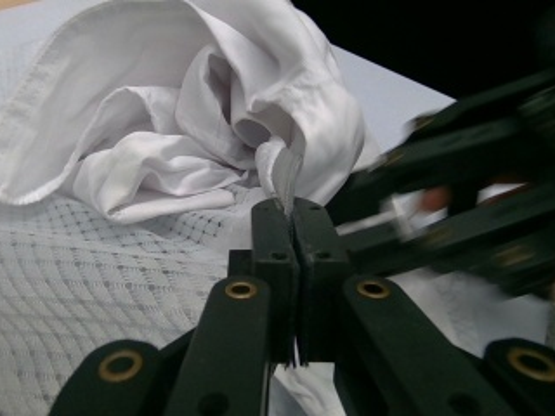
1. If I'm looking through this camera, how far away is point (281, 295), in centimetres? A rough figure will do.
8 cm
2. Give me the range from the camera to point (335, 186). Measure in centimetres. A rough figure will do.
15 cm
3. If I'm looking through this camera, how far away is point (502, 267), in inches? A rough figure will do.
5 in
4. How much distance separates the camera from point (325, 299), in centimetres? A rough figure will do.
8 cm
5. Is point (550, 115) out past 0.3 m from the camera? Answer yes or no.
no
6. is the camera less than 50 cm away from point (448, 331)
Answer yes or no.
yes
